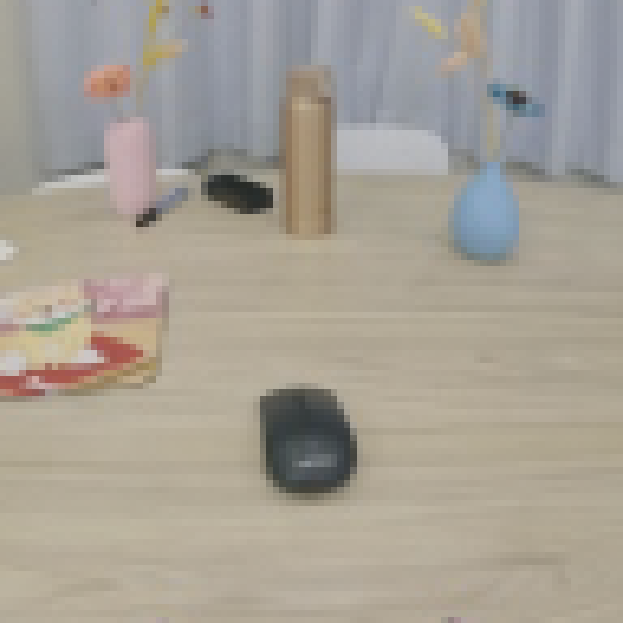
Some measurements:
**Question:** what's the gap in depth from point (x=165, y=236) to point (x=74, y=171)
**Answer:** 0.60 m

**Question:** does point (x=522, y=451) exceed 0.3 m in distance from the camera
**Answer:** yes

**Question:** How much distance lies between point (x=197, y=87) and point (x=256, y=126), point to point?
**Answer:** 0.18 m

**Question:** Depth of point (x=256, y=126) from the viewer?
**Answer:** 1.25 m

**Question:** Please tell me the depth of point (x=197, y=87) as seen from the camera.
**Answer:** 1.25 m

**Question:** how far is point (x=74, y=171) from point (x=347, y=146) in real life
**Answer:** 0.68 m

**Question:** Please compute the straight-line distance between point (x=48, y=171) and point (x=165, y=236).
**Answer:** 0.78 m

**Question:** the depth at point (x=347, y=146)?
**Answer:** 1.34 m

